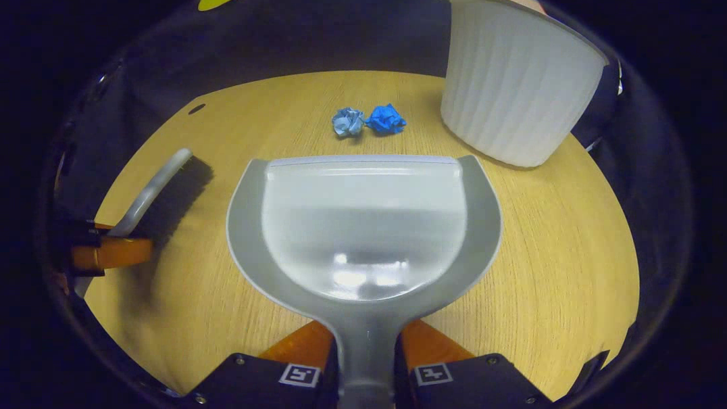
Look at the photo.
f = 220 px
What's the distance between the blue paper balls located at column 388, row 119 and the dustpan located at column 363, row 225 (millimeters)? Roughly is fine.
171
Which one's nearer, the dustpan located at column 363, row 225 or the blue paper balls located at column 388, row 119?
dustpan
whether pixel column 334, row 161 is farther from the viewer than pixel column 431, row 257
(yes/no)
yes
Give me the range from the camera to pixel column 340, row 79. Give it in millimeters. Roughly is fine.
425
is pixel column 503, row 301 further away than 300 mm from cam
(yes/no)
no
